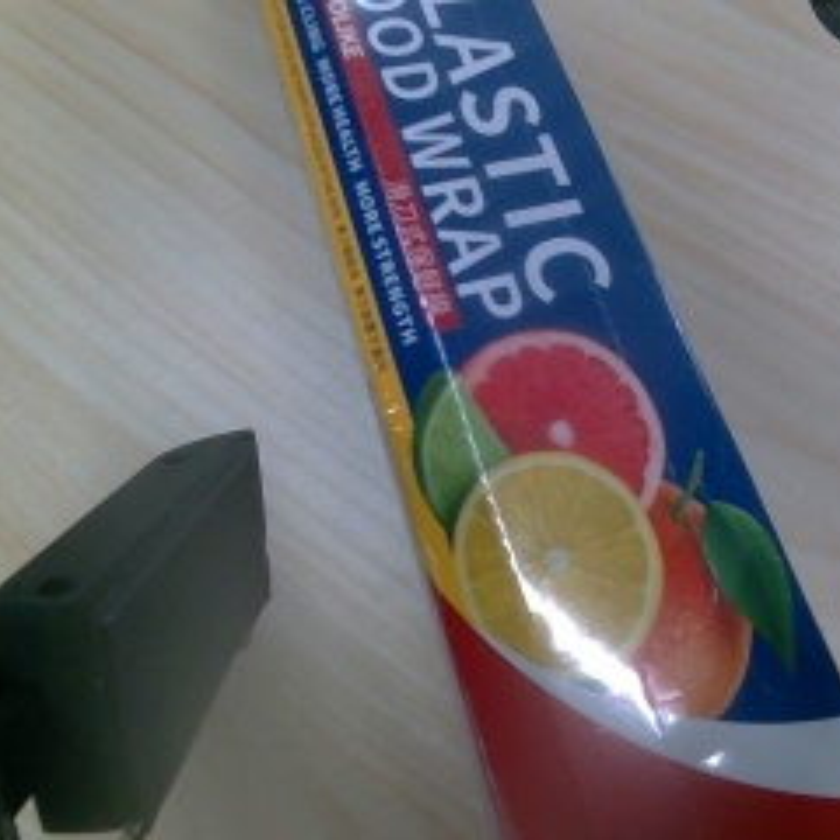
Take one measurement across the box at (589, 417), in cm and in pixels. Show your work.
Physical size ≈ 4.7 cm
Opposite edges: (407, 498), (698, 369)
Size in pixels = √((698 − 407)² + (498 − 369)²) = 318 px
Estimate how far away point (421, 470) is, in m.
0.11
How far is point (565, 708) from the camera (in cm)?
9.9
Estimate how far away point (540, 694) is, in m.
0.10
